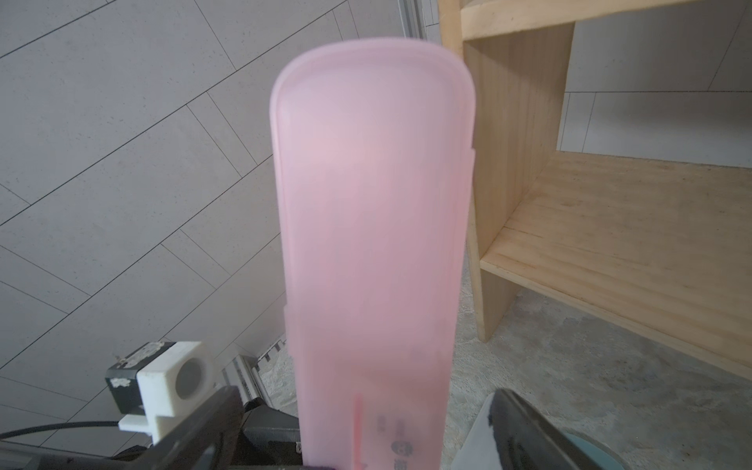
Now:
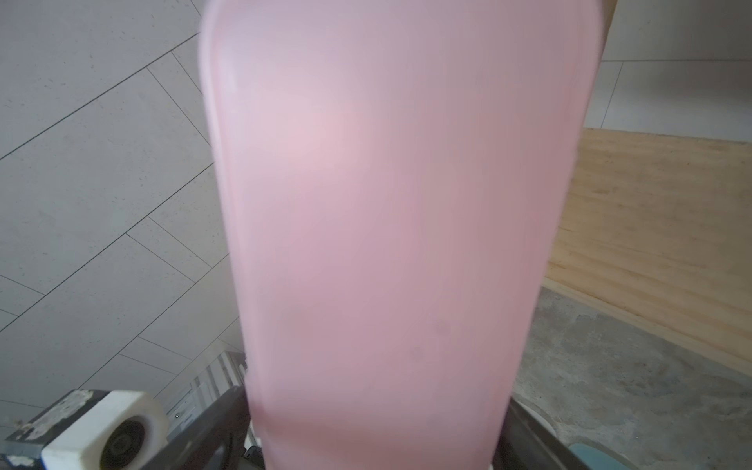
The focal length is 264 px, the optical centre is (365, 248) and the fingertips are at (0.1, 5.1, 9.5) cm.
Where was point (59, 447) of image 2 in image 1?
[149, 370]
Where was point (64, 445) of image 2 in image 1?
[152, 369]
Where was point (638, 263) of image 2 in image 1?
[594, 262]
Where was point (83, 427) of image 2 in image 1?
[163, 360]
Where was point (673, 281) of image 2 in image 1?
[622, 276]
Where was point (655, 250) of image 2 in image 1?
[609, 251]
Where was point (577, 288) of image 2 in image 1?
[544, 284]
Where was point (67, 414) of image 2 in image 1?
[149, 354]
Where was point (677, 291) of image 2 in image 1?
[624, 284]
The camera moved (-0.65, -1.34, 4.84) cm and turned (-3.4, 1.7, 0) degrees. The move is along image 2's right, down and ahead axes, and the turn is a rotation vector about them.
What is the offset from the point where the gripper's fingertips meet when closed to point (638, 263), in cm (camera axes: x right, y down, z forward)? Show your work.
Same point in image 1: (594, 262)
Lens distortion: small
Corrected for the turn = (594, 262) rotated by (3.4, -1.7, 0) degrees = (580, 246)
Parallax in x = 580 - 638 = -58 px
Pixels from centre = 580 - 365 = 215 px
Depth = (focal length * move right - pixels from centre * move ahead) / parallax = (264 * (-0.65) - 215 * 4.84) / (-58) = (-171.6 - 1040.6) / (-58) = -1212.2 / (-58) = 20.9 cm
Right of the camera: about 21.8 cm
Down from the camera: about 1.1 cm
From the fingertips = (right, down, depth) - fingertips = (21.8, 1.1, 20.9) - (0.1, 5.1, 9.5) = (21.7, -4.0, 11.4) cm
If I closed now, would that point be between the fingertips? no
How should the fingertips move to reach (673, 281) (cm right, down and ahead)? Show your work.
Same point in image 1: (622, 276)
Lens distortion: small
Corrected for the turn = (622, 276) rotated by (3.4, -1.7, 0) degrees = (606, 260)
Parallax in x = 606 - 673 = -67 px
Pixels from centre = 606 - 365 = 241 px
Depth = (focal length * move right - pixels from centre * move ahead) / parallax = (264 * (-0.65) - 241 * 4.84) / (-67) = (-171.6 - 1166.44) / (-67) = -1338.04 / (-67) = 20.0 cm
Right of the camera: about 23.5 cm
Down from the camera: about 2.2 cm
From the fingertips = (right, down, depth) - fingertips = (23.5, 2.2, 20.0) - (0.1, 5.1, 9.5) = (23.4, -2.9, 10.5) cm
If I closed now, would that point be between the fingertips? no
